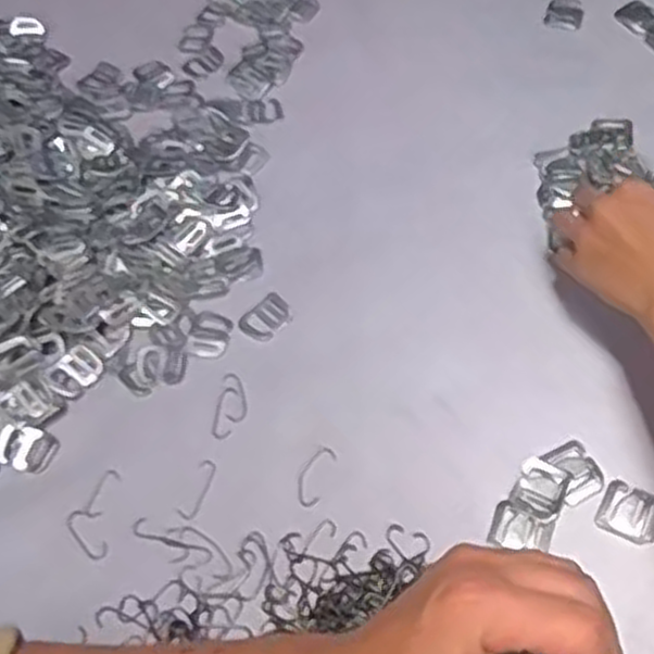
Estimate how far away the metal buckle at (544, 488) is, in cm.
50.2
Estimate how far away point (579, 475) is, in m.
0.506
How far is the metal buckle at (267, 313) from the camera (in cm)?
57.1
